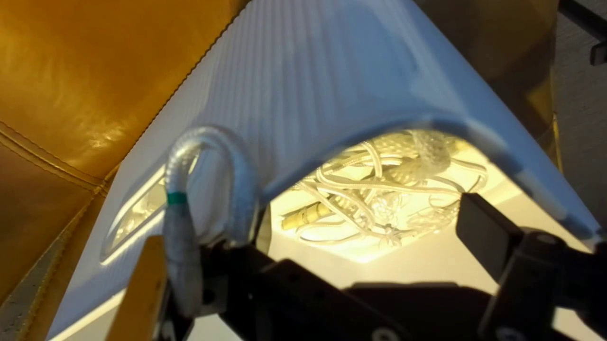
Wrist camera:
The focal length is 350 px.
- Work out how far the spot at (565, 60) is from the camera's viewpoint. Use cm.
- 112.6 cm
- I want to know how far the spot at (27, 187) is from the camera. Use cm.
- 26.8 cm
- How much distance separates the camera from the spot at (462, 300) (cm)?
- 9.0 cm
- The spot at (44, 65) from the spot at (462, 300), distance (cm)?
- 29.6 cm
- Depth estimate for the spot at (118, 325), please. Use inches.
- 3.2 in
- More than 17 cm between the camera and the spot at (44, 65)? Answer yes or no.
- yes
